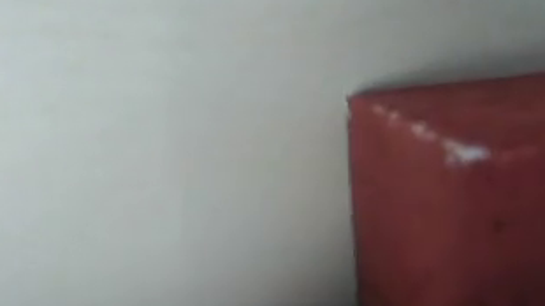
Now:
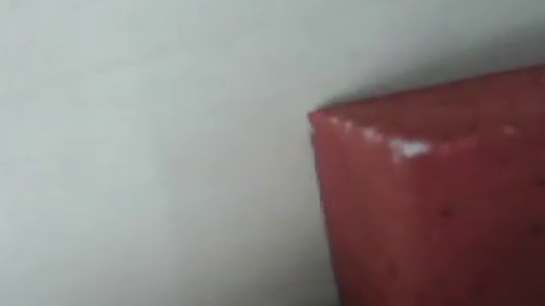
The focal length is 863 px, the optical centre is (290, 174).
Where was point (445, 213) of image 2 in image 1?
moved
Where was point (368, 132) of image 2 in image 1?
moved
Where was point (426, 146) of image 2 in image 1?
moved
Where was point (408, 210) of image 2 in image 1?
moved
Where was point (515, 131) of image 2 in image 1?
moved
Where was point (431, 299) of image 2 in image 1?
moved
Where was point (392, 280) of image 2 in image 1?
moved
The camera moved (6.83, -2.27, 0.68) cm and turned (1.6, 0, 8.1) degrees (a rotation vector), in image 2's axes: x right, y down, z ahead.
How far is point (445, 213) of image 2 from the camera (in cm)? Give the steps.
In image 1: it moved, so can't triangulate
Depth ≈ 8.3 cm
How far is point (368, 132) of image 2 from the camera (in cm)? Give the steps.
In image 1: it moved, so can't triangulate
Depth ≈ 9.5 cm
